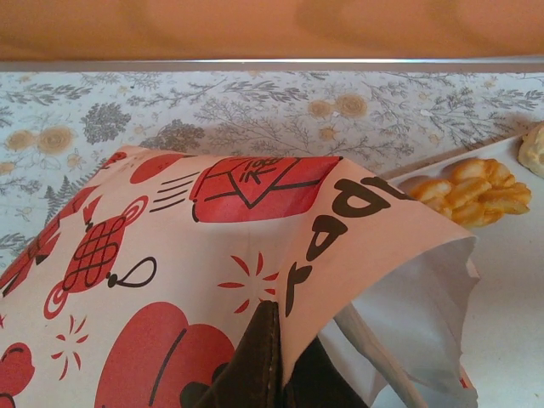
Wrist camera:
farther from viewpoint the point at [59, 78] vs the point at [242, 227] - The point at [59, 78].
excess range of the point at [287, 93] relative to the point at [183, 286] - 28.7 cm.
more distant: the point at [513, 376] or the point at [60, 143] - The point at [60, 143].
